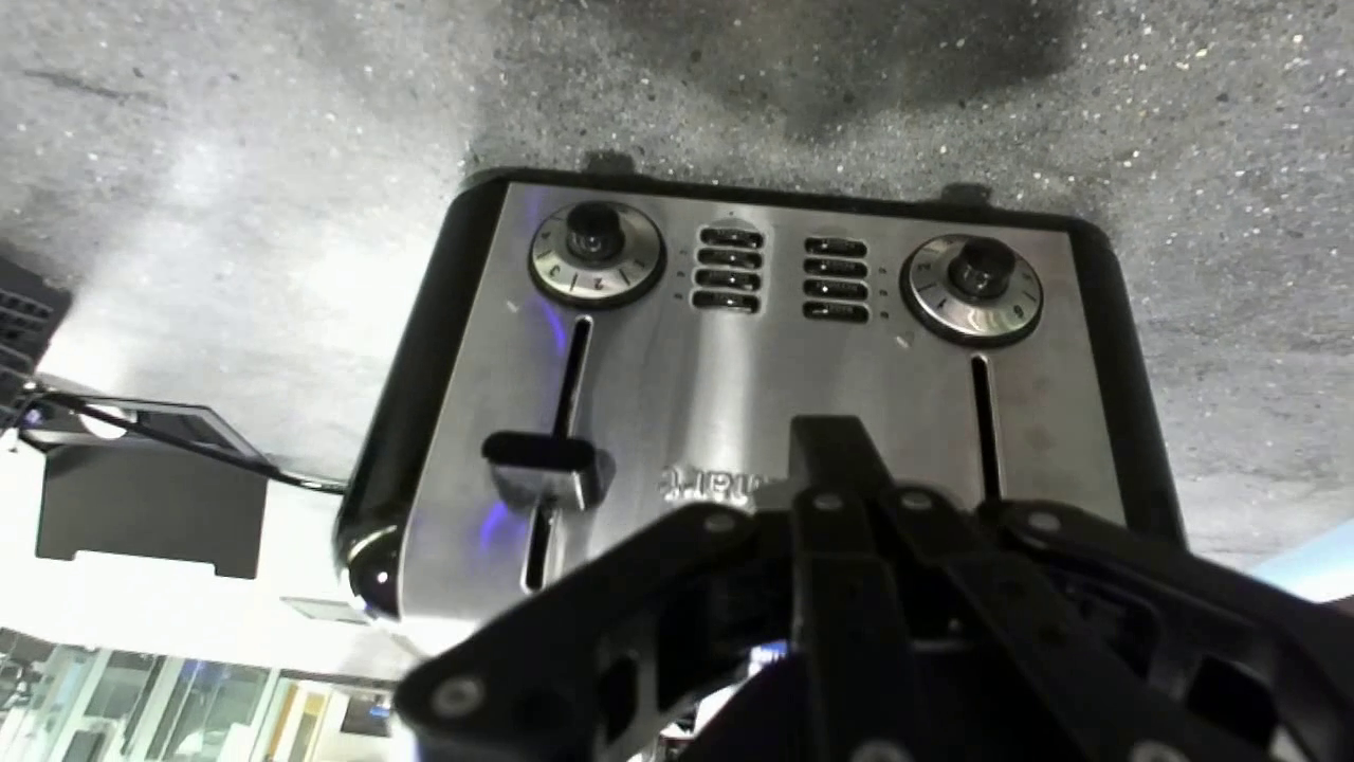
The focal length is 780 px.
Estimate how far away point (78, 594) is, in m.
1.048
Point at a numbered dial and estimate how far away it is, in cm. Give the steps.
Position in the image: (970, 284)
Edges: (900, 281), (1043, 299)
Apparent size = sqrt((1043 - 900)**2 + (299 - 281)**2) = 144 px
Real size ~ 5.3 cm
Depth = focal length * real size / apparent size = 780 * 5.3 / 144 = 28.7 cm
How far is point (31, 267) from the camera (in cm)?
43.3
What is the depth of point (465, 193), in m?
0.321
